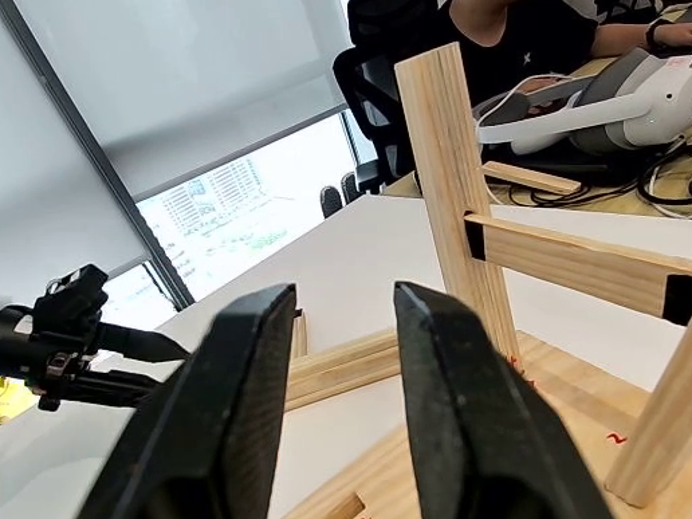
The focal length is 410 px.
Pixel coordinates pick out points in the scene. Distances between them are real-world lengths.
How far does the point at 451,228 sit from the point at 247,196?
1598 mm

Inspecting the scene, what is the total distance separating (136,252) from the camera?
142.7cm

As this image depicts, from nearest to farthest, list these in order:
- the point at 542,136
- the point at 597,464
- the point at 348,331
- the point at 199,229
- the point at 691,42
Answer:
the point at 597,464, the point at 348,331, the point at 542,136, the point at 691,42, the point at 199,229

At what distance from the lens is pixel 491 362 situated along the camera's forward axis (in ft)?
0.221

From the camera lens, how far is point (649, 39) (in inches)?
39.38

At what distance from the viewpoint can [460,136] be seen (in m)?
0.235

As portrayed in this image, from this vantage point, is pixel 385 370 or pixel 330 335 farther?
pixel 330 335

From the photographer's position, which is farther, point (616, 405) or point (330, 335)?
point (330, 335)

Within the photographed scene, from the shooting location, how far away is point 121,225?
54.89 inches

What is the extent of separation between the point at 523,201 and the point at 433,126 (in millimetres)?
380

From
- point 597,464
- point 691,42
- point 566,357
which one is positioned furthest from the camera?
point 691,42

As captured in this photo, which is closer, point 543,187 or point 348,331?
point 348,331

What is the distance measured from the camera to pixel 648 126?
0.472 m

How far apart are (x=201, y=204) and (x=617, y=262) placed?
5.302 feet

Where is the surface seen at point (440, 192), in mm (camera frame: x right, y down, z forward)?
(55, -39, 238)

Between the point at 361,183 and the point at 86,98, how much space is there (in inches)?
36.02

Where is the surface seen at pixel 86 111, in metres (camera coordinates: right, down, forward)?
(-0.826, -0.469, 1.309)

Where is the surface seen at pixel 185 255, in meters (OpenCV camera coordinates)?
(-0.634, -0.015, 1.610)

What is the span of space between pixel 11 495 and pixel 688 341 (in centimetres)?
52.5

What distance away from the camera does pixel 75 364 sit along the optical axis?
292 mm

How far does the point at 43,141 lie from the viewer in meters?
1.242

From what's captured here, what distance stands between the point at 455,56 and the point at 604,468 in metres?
0.232

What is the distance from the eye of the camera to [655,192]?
47.2cm
